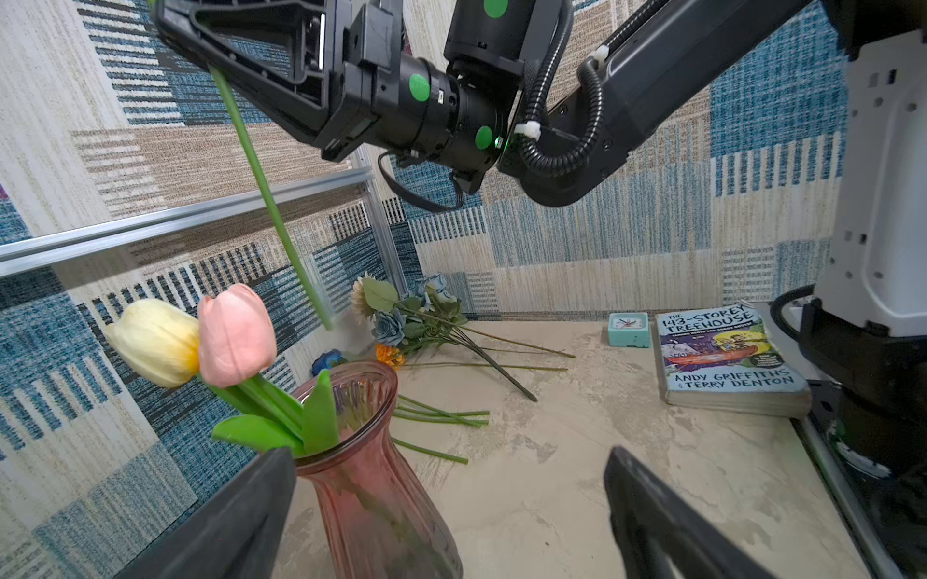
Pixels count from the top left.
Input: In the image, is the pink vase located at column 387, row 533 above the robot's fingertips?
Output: No.
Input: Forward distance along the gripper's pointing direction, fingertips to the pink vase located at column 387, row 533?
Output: Estimated 7.2 cm.
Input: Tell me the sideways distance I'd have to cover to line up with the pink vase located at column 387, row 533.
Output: Approximately 4.0 cm to the left.
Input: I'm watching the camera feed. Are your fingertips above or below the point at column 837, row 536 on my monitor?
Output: In the picture, the fingertips are above the point at column 837, row 536.
